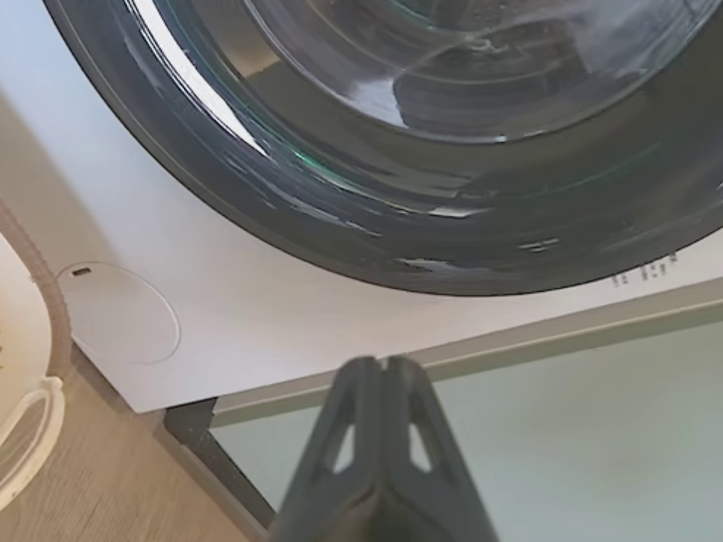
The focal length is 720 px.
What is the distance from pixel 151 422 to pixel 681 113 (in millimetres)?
584

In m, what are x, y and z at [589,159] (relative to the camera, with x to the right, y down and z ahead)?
(0.138, -0.068, 0.434)

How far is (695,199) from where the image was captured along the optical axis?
418 mm

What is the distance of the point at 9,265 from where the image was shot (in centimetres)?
47.5

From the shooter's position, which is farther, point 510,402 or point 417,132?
point 510,402

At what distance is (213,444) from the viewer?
2.437 ft

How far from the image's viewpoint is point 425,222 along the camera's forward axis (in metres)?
0.466

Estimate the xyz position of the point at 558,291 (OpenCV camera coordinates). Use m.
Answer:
(0.139, 0.014, 0.504)

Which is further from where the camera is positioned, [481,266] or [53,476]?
[53,476]

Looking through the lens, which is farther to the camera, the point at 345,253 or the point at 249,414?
the point at 249,414

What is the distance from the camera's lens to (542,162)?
0.444m

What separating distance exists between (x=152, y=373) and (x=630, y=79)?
464 mm

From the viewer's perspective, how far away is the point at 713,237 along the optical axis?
455mm

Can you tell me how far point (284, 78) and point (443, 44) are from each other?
10.0 cm

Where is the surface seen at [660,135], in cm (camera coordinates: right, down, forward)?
(17.6, -8.0, 41.8)

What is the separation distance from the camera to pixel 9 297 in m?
0.483

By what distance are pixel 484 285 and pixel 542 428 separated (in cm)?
19.4

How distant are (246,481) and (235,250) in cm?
34.3

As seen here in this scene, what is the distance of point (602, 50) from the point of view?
0.419m

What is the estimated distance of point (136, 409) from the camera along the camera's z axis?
693 mm

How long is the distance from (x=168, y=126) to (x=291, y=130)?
0.075m
